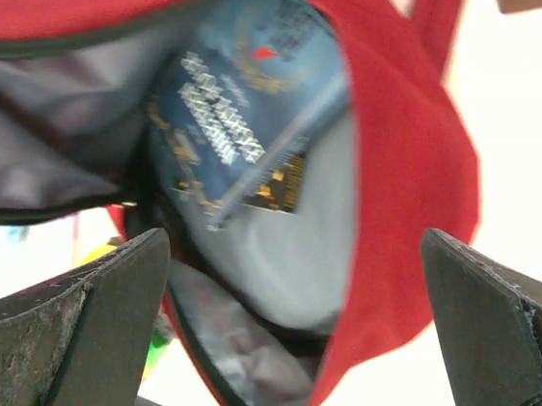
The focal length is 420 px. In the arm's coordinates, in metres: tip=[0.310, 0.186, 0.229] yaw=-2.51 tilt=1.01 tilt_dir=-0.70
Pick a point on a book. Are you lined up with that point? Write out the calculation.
Book: at (250, 125)
Spot straight below the gripper: (390, 225)
Error right in the picture ~ -0.097 m
Error up in the picture ~ 0.079 m
Picture right, in the arm's axes = (cos(yaw), sin(yaw)) = (cos(-2.51), sin(-2.51)) = (-0.807, -0.590)
Picture up, in the arm's axes = (-sin(yaw), cos(yaw)) = (0.590, -0.807)
Move = error right * picture right + error up * picture up = -0.097 * (-0.807, -0.590) + 0.079 * (0.590, -0.807) = (0.125, -0.007) m
New position = tip + move = (0.310, 0.186) + (0.125, -0.007) = (0.435, 0.179) m
Length of the move = sqrt(0.125**2 + (-0.007)**2) = 0.125 m
Lined up (within 0.02 m)? 0.125 >= 0.02, so no
